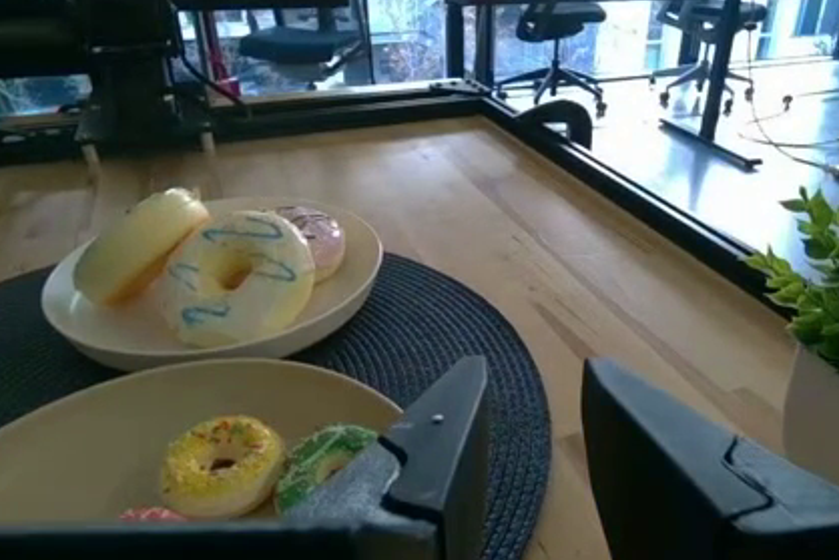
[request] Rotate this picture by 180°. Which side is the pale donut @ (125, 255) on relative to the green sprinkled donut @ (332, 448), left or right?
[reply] right
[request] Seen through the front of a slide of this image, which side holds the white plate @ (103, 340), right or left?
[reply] left
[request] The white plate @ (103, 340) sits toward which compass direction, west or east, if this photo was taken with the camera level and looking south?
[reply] east
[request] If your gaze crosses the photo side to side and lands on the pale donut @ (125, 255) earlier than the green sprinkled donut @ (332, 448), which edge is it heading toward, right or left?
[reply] right
